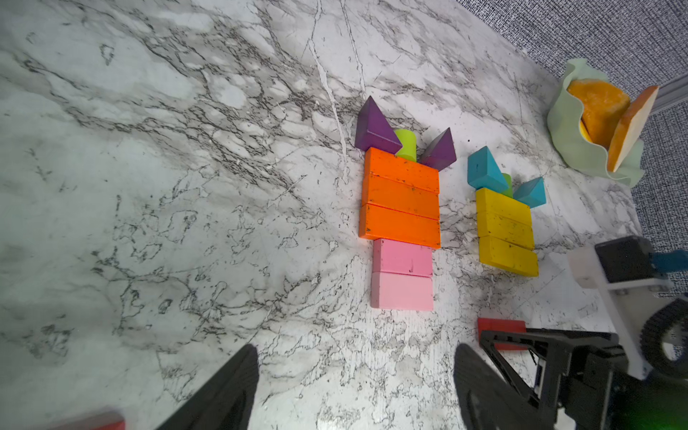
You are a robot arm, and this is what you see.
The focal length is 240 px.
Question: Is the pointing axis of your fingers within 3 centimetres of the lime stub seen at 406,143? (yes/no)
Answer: No.

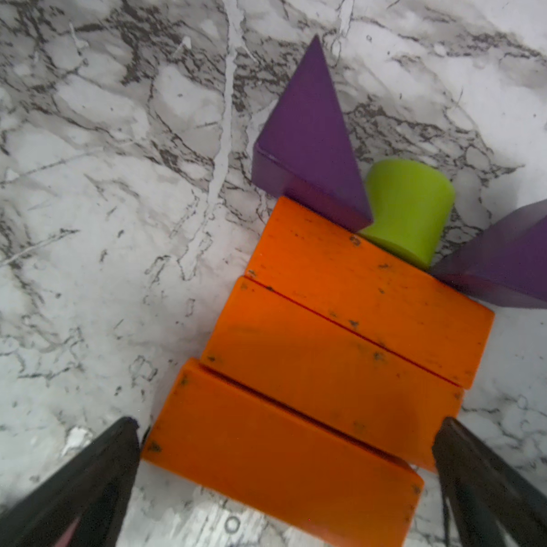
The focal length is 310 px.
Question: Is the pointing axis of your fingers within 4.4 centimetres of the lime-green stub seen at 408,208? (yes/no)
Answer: No.

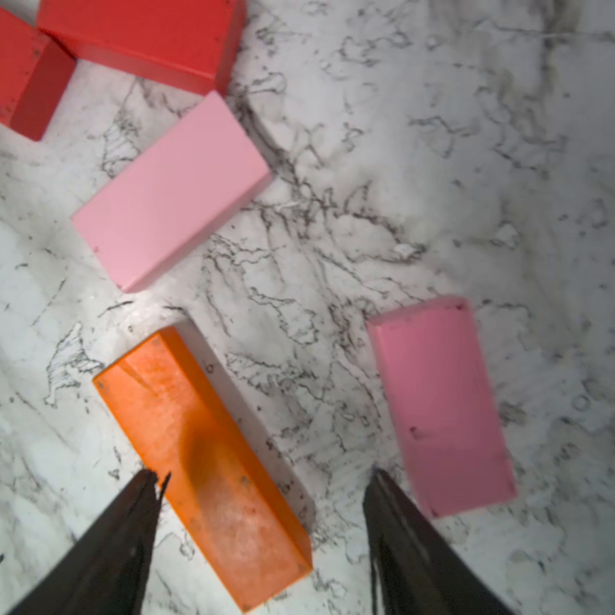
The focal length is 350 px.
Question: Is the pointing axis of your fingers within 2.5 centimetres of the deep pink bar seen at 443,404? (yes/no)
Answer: No.

